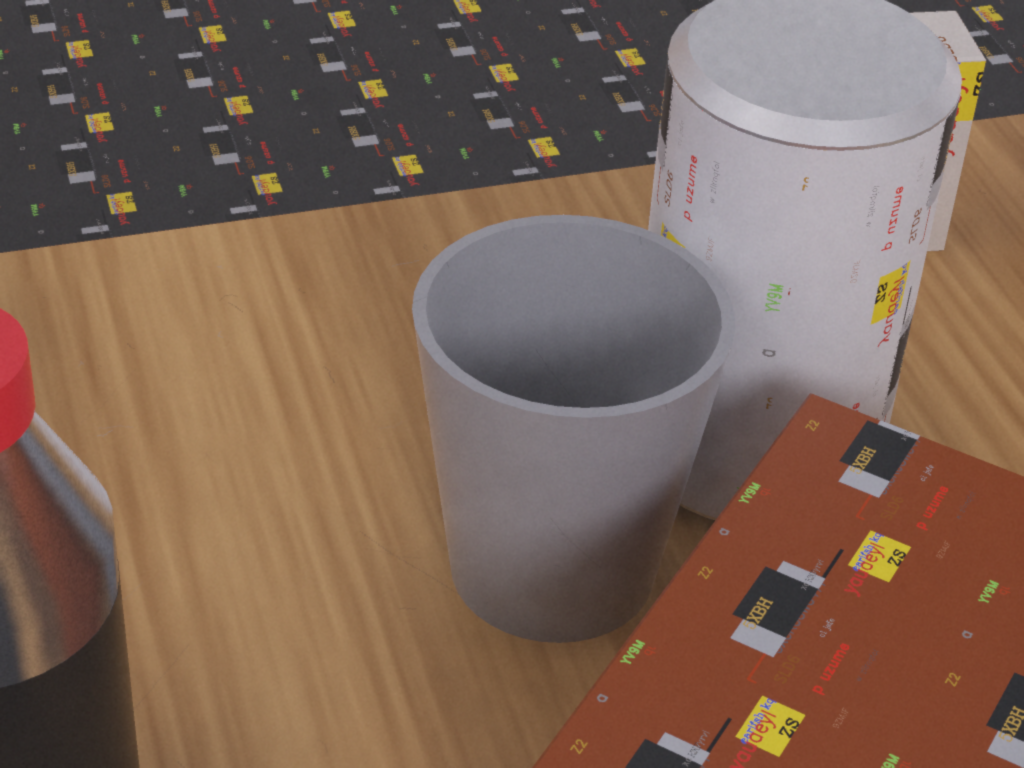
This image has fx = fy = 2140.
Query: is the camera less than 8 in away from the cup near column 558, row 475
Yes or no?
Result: no
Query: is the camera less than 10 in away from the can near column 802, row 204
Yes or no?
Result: no
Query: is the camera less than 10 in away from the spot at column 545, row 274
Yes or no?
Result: no
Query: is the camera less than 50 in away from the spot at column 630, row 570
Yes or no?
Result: yes
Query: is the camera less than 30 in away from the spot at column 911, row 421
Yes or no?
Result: yes
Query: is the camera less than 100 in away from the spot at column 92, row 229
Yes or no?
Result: yes
